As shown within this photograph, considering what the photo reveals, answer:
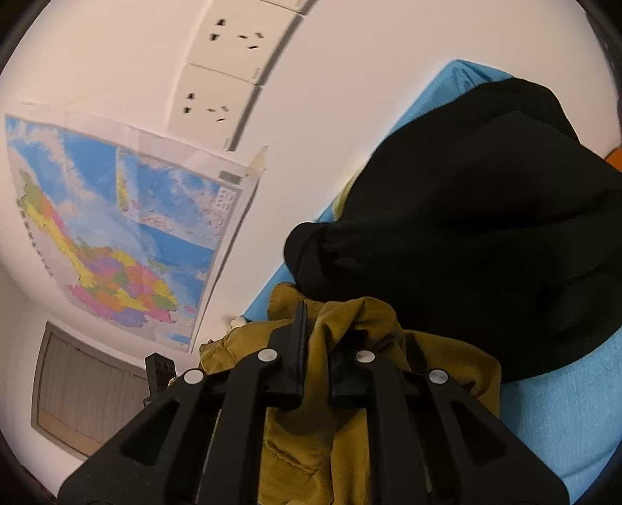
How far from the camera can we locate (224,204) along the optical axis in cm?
30.4

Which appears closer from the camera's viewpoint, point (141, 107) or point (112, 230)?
point (141, 107)

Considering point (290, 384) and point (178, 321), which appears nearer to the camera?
point (290, 384)

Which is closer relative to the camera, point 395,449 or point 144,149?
point 395,449

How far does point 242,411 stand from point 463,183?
0.152 metres

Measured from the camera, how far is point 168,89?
0.585 ft

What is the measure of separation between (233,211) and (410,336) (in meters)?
0.271

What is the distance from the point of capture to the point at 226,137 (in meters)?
0.232

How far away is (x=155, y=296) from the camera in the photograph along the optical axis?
0.483 metres

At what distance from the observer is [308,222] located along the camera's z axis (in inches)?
12.75

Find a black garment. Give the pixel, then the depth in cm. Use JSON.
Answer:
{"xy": [466, 218], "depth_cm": 11.5}

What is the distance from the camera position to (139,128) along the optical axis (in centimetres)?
20.7

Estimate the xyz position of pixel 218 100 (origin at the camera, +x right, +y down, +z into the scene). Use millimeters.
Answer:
(-96, -155, 198)

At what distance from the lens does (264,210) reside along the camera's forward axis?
313 mm

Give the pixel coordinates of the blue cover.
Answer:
(563, 408)

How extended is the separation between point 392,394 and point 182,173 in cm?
31.2

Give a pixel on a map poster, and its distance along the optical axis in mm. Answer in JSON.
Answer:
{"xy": [116, 233], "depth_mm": 326}

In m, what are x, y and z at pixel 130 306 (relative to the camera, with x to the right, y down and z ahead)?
(-0.517, 0.159, 0.528)

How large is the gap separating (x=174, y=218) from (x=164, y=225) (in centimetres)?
2.7

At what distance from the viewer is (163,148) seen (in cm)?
23.4
